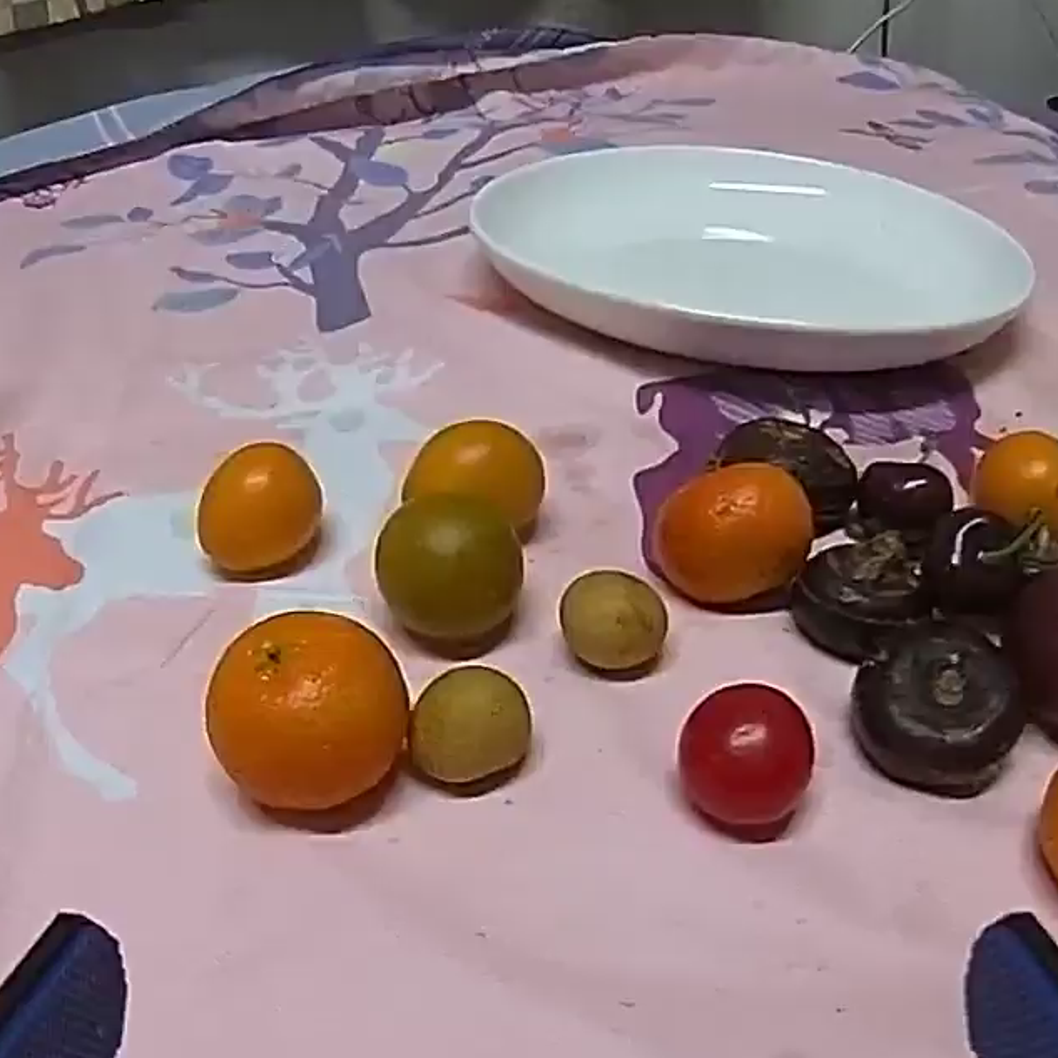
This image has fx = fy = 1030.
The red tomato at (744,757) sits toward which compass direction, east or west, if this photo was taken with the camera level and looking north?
East

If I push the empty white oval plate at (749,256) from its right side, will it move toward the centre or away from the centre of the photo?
Toward the centre

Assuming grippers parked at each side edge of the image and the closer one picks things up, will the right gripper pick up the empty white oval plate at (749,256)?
Yes

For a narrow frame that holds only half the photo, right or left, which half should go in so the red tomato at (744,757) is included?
Right

